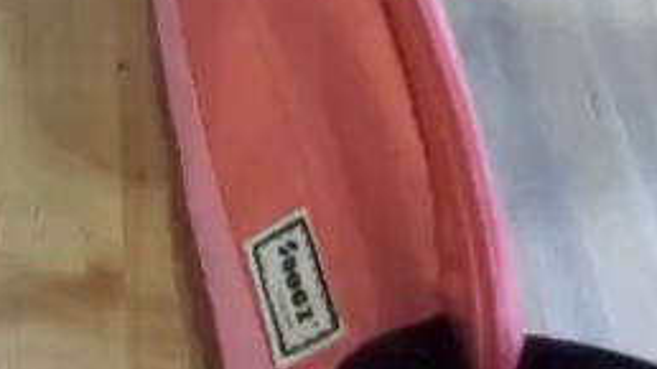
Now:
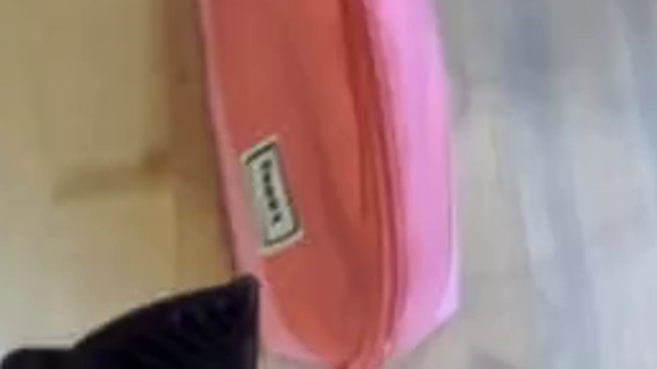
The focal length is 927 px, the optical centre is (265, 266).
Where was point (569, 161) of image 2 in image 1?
[594, 287]
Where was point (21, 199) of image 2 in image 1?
out of view
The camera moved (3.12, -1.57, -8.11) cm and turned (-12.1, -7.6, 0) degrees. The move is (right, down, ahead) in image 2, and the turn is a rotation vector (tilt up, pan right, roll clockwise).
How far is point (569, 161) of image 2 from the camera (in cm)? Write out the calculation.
Same point in image 1: (594, 287)
Lens distortion: small
Without the rotation = (594, 287) rotated by (12.1, 7.6, 0) degrees = (748, 84)
Parallax in x = 748 − 569 = 179 px
Pixels from centre = 748 − 265 = 483 px
Depth = (focal length × move right − pixels from centre × move ahead) ÷ parallax = (927 × 3.12 − 483 × (-8.11)) ÷ 179 = (2892.24 − (-3917.13)) ÷ 179 = 6809.37 ÷ 179 = 38.0 cm
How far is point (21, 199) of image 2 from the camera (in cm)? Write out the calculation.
Same point in image 1: out of view, so can't triangulate
Depth by eye ≈ 35.5 cm
